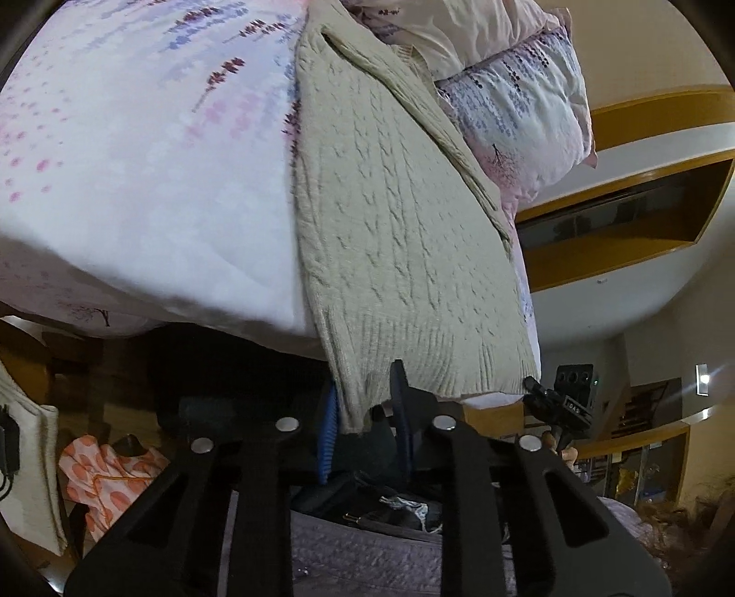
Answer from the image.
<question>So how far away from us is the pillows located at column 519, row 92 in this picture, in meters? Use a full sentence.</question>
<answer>In this image, the depth of the pillows located at column 519, row 92 is roughly 0.378 meters.</answer>
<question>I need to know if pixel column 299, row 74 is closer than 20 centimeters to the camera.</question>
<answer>Yes</answer>
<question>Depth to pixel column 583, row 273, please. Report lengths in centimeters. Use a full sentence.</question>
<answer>The distance from the camera to pixel column 583, row 273 is 145.0 centimeters.</answer>
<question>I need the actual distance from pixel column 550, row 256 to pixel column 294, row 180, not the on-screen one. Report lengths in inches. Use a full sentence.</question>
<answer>The distance of pixel column 550, row 256 from pixel column 294, row 180 is about 79.1 inches.</answer>
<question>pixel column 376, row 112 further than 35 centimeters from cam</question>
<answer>No</answer>
